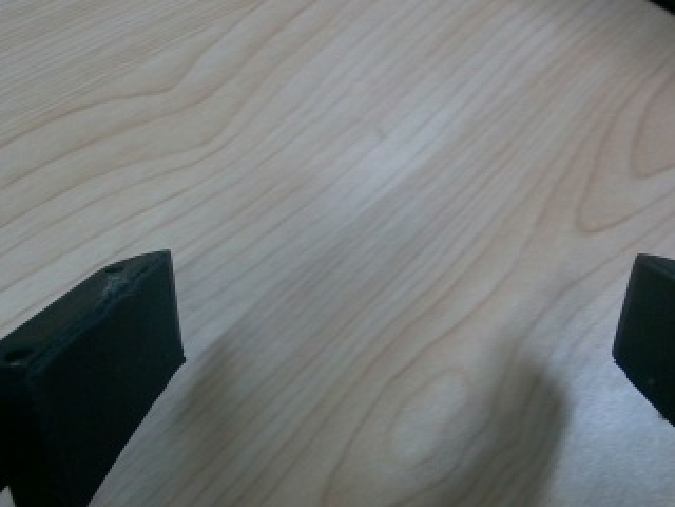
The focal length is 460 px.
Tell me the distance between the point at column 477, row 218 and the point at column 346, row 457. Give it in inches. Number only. 2.7
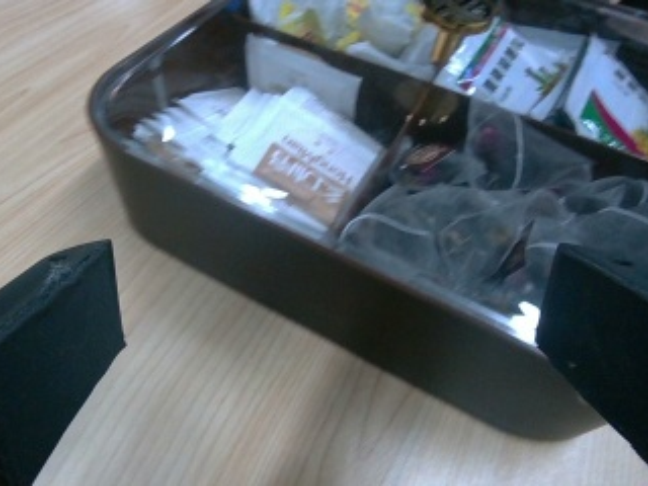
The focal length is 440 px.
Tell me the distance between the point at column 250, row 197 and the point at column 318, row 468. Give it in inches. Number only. 4.4
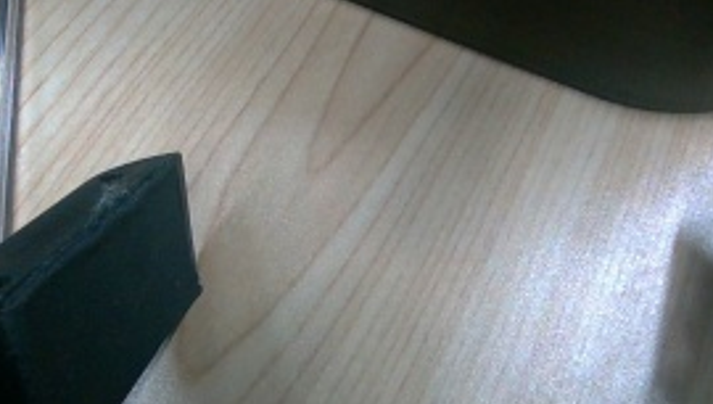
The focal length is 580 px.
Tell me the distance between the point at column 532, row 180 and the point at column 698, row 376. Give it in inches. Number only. 1.6
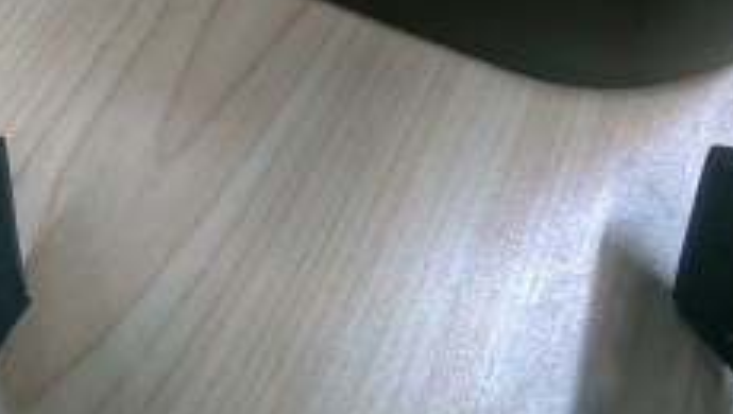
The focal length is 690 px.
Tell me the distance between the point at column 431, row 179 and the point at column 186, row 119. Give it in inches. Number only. 1.5
